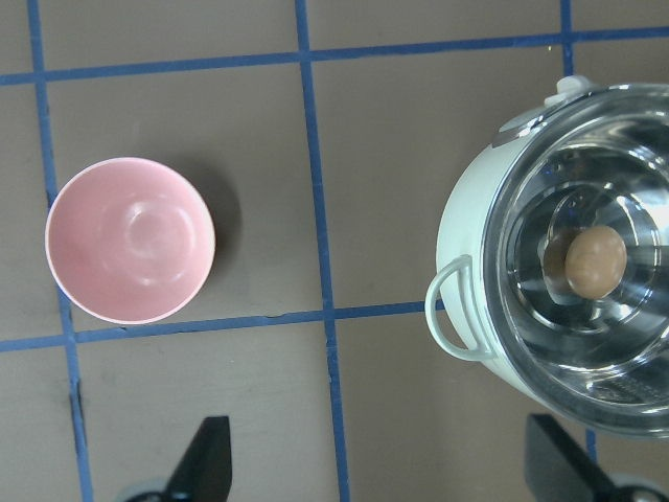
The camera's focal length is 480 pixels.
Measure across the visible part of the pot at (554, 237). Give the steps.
Physical span ≈ 21.6 cm
Opposite edges: (547, 98), (547, 406)
Span in pixels = 406 − 98 = 308 px
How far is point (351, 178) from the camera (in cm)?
43.7
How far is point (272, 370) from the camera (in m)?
0.440
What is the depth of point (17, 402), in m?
0.432
